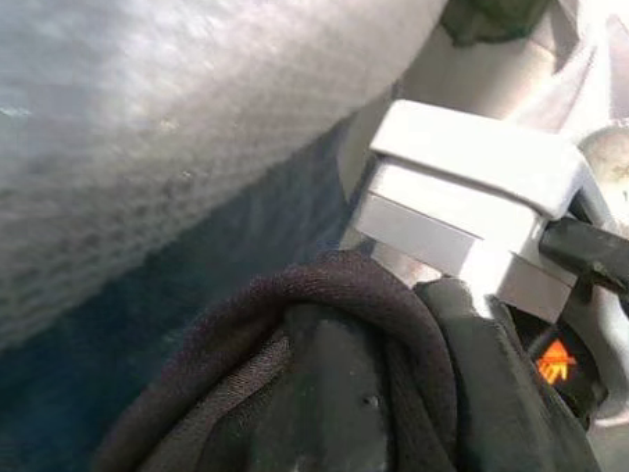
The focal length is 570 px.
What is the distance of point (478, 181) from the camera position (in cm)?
10.6

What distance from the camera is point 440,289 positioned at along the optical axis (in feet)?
0.293

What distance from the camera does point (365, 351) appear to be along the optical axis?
0.072 meters

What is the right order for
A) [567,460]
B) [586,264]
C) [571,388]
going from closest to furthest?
[567,460]
[586,264]
[571,388]

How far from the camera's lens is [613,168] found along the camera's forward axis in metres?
0.175

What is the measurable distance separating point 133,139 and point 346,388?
0.093 m

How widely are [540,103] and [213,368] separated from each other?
0.359m

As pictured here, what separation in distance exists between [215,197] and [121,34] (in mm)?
101

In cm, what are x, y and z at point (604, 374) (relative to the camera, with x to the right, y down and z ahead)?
(7.0, 3.3, 13.2)

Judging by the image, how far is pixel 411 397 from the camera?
0.217 ft

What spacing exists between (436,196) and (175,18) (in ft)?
0.213

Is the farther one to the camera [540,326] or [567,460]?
[540,326]

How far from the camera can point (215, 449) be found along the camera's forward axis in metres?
0.087

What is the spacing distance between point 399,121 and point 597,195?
0.143ft

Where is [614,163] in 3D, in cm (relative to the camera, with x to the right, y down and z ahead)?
(9.6, -2.3, 17.6)

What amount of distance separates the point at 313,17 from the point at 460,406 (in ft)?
0.427

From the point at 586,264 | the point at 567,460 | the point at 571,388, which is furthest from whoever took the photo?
the point at 571,388

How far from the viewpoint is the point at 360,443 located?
0.060 m

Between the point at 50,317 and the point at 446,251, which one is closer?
the point at 446,251

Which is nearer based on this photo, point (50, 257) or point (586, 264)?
point (586, 264)

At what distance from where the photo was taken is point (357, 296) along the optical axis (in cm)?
7.8

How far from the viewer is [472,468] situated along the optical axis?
61 mm

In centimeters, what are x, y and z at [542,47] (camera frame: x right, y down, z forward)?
(17.5, -14.4, 42.4)
